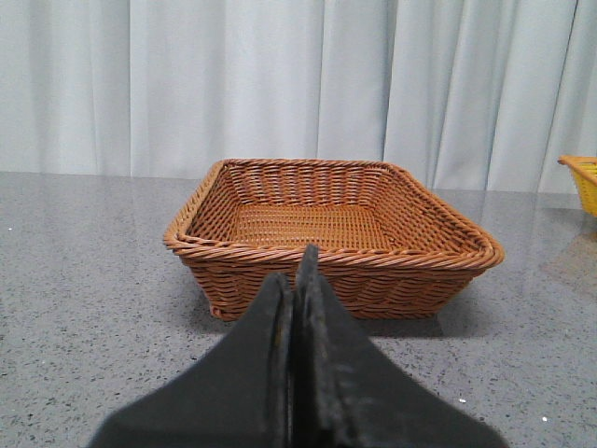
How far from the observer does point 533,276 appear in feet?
1.481

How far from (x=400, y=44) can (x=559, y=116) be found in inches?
12.02

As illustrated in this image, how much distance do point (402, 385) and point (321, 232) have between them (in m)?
0.447

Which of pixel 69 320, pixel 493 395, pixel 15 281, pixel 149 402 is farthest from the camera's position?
pixel 15 281

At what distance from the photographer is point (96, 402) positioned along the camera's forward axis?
10.03 inches

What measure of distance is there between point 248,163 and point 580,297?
0.399 meters

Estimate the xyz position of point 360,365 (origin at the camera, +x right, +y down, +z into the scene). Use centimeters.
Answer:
(1.0, 2.6, 7.5)

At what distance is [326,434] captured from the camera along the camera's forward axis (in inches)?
2.41

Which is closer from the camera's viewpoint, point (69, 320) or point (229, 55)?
point (69, 320)

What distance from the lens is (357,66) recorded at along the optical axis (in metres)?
0.746

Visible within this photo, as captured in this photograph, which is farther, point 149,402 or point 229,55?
point 229,55

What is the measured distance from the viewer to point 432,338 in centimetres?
33.3

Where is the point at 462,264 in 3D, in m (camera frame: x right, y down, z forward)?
(0.108, 0.041, 0.306)

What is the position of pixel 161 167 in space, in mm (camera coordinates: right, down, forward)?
(-237, -62, 790)

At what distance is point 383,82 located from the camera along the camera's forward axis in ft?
2.485

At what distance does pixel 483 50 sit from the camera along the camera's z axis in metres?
0.754

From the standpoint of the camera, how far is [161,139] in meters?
0.774

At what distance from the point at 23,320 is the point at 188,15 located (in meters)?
0.538

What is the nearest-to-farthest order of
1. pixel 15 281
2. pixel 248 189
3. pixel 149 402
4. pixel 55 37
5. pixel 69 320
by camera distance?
1. pixel 149 402
2. pixel 69 320
3. pixel 15 281
4. pixel 248 189
5. pixel 55 37

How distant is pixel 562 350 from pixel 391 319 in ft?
0.392

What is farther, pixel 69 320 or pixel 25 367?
pixel 69 320

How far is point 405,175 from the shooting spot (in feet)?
1.809

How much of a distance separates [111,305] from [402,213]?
0.304m
